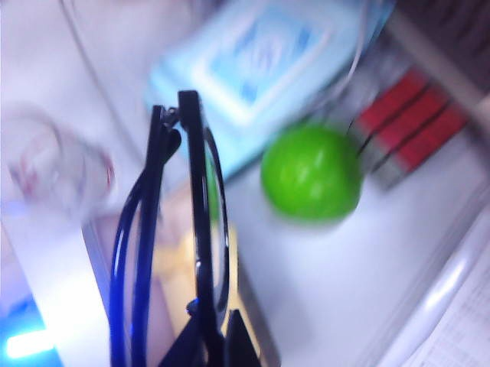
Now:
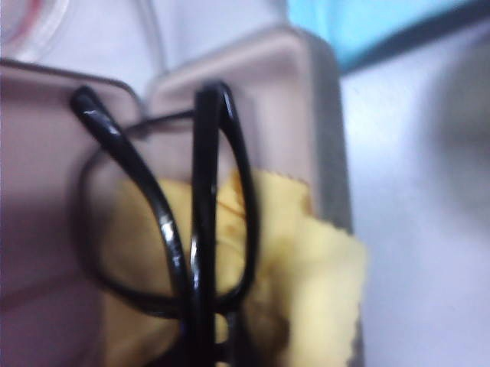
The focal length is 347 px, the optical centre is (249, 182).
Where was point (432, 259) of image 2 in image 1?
[272, 251]
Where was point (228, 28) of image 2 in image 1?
[181, 184]
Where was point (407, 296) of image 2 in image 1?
[267, 267]
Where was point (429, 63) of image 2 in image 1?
[253, 181]
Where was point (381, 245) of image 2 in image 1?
[253, 250]
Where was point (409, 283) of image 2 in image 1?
[267, 262]
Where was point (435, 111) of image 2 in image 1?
[259, 196]
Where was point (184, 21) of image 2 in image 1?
[165, 185]
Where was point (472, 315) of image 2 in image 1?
[293, 269]
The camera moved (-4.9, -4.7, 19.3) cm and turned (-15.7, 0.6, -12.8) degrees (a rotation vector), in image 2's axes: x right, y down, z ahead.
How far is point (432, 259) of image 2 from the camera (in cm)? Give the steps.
Same point in image 1: (272, 251)
Lens distortion: small
Without the rotation = (272, 251) rotated by (15.7, -0.6, 12.8) degrees = (263, 159)
Shift in x = 263 - 432 = -169 px
Pixels from centre = 263 - 249 = 14 px
Depth = (focal length · move right - pixels from centre · move ahead) / shift = (347 · (-4.9) - 14 · 19.3) / (-169) = (-1700.3 - 270.2) / (-169) = -1970.5 / (-169) = 11.7 cm
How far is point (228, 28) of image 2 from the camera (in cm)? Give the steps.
Same point in image 1: (181, 184)
Lens distortion: small
Without the rotation = (181, 184) rotated by (15.7, -0.6, 12.8) degrees = (186, 71)
Shift in y = 71 - 28 = 43 px
Pixels from centre = 71 - 182 = -111 px
Depth = (focal length · move down - pixels from centre · move ahead) / shift = (347 · (-4.7) - (-111) · 19.3) / 43 = (-1630.9 - (-2142.3)) / 43 = 511.4 / 43 = 11.9 cm
